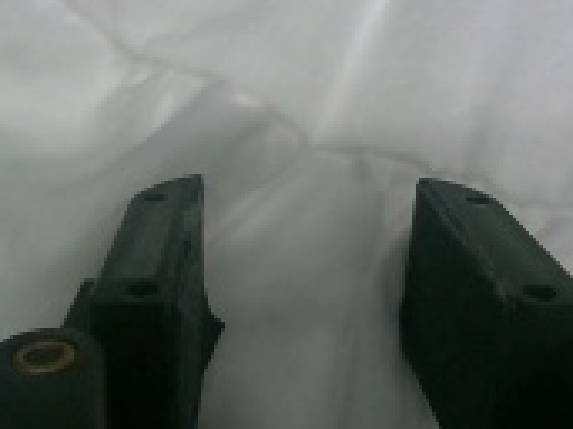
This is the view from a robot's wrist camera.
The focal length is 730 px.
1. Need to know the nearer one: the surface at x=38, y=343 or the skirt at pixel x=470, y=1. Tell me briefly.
The surface at x=38, y=343, I think.
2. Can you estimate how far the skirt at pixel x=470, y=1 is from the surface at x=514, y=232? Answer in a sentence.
They're about 62 mm apart.
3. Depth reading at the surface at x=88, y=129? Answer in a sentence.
It's roughly 119 mm from the lens.
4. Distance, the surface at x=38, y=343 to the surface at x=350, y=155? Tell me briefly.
Roughly 64 mm in a straight line.
